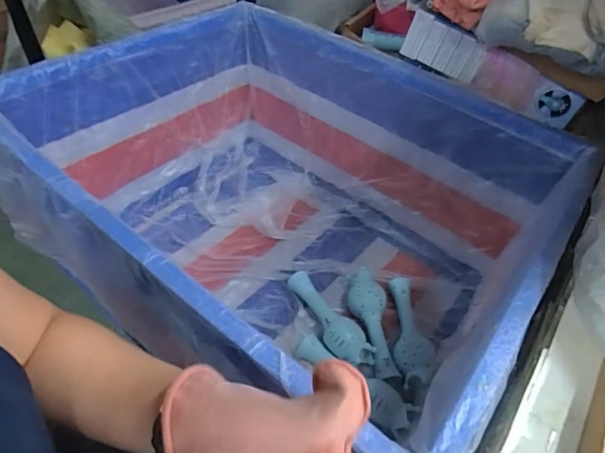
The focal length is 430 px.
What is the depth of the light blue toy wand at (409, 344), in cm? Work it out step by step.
Endpoints: (388, 283), (427, 388)
True size ≈ 21.9 cm
Apparent size = √((427 - 388)² + (388 - 283)²) = 112 px
Depth = focal length × true size / apparent size = 430 × 21.9 / 112 = 84.1 cm
